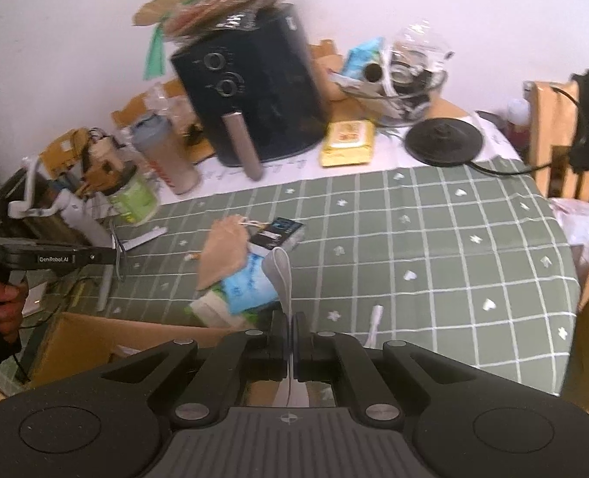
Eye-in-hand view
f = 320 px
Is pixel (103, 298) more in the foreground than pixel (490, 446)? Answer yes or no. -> no
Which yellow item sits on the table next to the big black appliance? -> A yellow packet
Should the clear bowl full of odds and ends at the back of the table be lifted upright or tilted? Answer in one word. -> Upright
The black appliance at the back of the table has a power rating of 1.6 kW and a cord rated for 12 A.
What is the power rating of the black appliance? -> 1.6 kW
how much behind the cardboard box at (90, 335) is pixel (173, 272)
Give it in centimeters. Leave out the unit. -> 22.3
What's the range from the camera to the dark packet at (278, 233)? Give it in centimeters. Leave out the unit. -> 46.6
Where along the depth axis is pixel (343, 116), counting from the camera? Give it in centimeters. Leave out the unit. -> 70.3
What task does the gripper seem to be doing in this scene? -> Sorting items into a box
